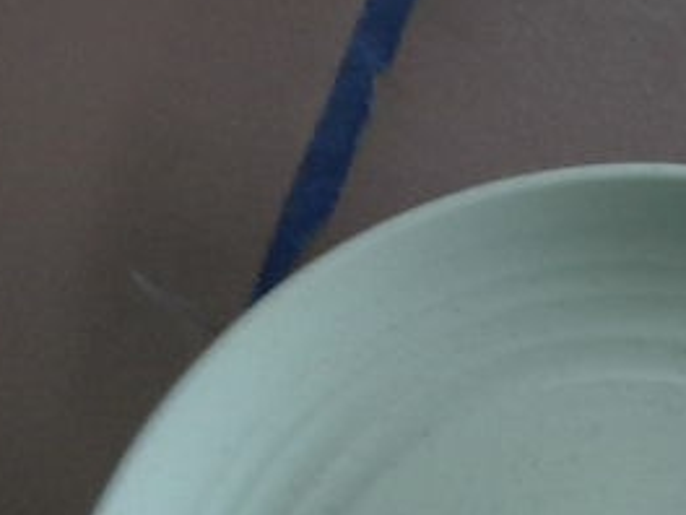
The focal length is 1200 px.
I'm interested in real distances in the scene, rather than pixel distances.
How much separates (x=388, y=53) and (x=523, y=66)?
1.16 inches

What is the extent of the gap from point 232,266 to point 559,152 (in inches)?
2.93

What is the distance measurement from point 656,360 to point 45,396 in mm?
127

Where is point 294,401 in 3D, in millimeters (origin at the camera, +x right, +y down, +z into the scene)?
(-9, 28, 235)

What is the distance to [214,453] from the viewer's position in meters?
0.23

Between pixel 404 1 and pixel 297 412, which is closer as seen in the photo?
pixel 297 412

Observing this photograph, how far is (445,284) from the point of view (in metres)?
0.23

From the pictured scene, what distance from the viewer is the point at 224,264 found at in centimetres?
25.7

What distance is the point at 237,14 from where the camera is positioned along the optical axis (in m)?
0.26

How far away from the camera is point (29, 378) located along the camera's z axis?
0.842 feet

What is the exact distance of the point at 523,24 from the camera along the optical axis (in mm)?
260

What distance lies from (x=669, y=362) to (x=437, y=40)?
3.34 inches

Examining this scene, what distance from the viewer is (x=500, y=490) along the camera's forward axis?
0.24 metres

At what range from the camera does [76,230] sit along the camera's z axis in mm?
259

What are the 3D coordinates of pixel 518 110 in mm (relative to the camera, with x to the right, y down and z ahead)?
(38, -32, 258)

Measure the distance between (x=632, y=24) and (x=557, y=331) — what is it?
7.1 centimetres

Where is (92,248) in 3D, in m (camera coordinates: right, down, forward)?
(-0.053, -0.002, 0.259)

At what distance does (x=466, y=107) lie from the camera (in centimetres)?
25.9

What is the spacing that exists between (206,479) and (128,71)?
0.297 ft

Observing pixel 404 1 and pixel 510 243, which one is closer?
pixel 510 243
